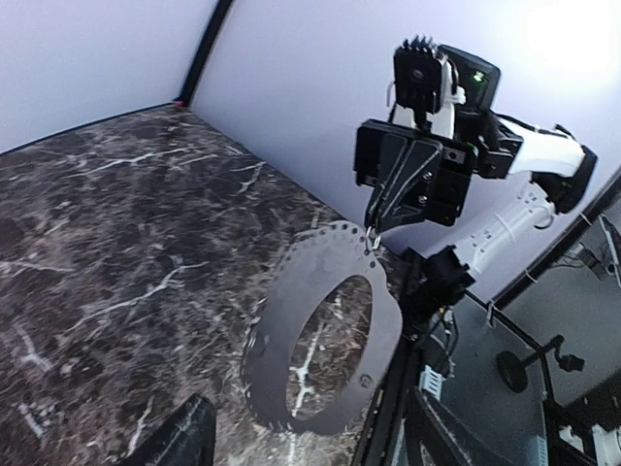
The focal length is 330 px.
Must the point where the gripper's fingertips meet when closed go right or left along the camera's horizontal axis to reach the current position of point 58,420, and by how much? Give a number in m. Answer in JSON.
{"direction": "left", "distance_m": 0.239}

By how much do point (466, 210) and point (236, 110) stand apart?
2.062ft

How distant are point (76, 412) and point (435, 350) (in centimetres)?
57.6

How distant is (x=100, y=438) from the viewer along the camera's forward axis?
24.0 centimetres

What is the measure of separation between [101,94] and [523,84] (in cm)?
88.2

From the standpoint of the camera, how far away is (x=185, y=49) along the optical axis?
28.09 inches

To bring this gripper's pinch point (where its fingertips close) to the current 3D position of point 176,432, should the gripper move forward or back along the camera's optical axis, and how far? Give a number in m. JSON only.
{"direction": "back", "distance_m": 0.024}

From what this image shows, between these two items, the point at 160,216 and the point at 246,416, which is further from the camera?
the point at 160,216

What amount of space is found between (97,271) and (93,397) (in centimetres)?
16.6

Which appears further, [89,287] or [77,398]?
[89,287]

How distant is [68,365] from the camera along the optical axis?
0.271 metres

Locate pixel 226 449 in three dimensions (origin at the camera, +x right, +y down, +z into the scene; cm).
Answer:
(-8.0, 22.8, 29.6)

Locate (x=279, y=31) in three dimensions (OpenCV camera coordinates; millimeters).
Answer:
(-54, -483, 692)

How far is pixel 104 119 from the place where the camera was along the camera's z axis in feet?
1.993

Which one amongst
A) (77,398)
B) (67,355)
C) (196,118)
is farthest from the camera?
(196,118)

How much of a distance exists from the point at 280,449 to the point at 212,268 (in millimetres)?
267

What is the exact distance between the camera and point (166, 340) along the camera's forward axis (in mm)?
358

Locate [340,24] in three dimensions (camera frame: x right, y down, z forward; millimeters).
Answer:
(84, -466, 637)

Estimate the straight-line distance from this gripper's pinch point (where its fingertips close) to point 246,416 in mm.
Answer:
294

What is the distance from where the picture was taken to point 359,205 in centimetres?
82.1

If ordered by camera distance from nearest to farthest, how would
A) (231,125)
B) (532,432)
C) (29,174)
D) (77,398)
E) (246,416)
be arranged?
(77,398) < (246,416) < (29,174) < (532,432) < (231,125)

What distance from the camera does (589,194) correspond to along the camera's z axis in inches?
22.19

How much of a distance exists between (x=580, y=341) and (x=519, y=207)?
2.694ft

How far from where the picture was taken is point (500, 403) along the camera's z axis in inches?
21.28

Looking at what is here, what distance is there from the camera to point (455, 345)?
2.001 ft

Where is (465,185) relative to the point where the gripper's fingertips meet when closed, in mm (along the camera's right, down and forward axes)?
(129, -93, 154)
